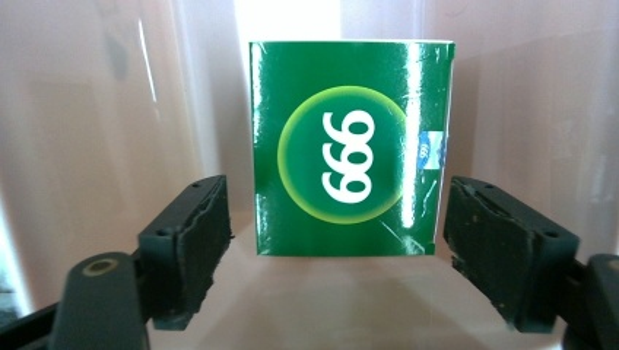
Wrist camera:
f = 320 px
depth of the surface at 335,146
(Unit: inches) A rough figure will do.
5 in
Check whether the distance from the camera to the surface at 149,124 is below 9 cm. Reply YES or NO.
NO
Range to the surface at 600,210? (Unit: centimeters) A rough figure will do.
22 cm
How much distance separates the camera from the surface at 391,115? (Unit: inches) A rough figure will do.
5 in
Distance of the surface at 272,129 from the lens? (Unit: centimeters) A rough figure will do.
12 cm
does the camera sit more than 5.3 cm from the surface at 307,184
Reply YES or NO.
YES
